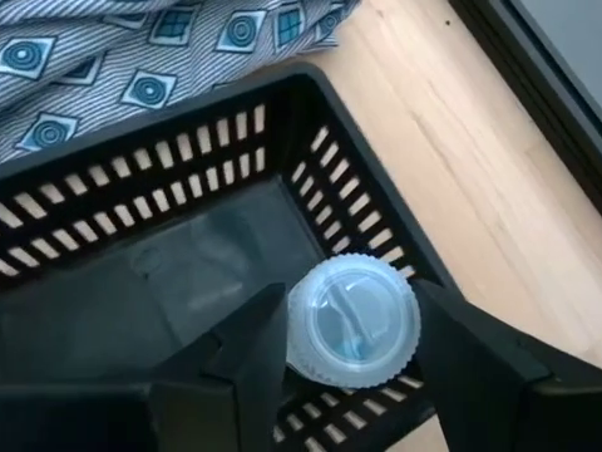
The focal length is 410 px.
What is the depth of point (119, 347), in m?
0.144
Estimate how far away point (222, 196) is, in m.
0.166
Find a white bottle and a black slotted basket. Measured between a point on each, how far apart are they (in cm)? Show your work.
White bottle: at (353, 319), depth ≈ 9.6 cm
Black slotted basket: at (94, 239), depth ≈ 15.1 cm
Gap in the image plane ≈ 9.2 cm
Depth gap = 15.1 - 9.6 = 5.5 cm
Total distance = sqrt(gap in the image plane^2 + depth gap^2) = sqrt(9.2^2 + 5.5^2) = 10.7 cm
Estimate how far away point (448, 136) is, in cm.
20.2
